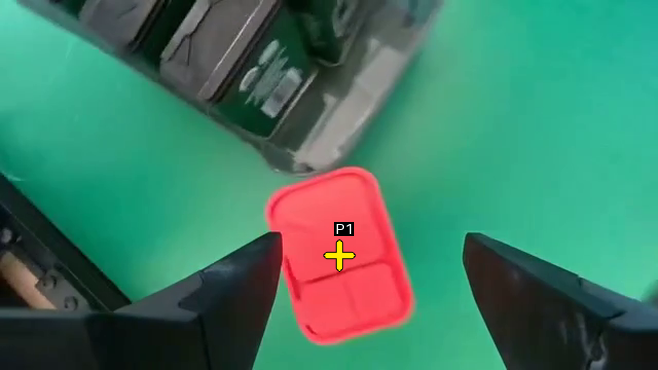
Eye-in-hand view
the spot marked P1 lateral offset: 7 mm left.
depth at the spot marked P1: 139 mm.
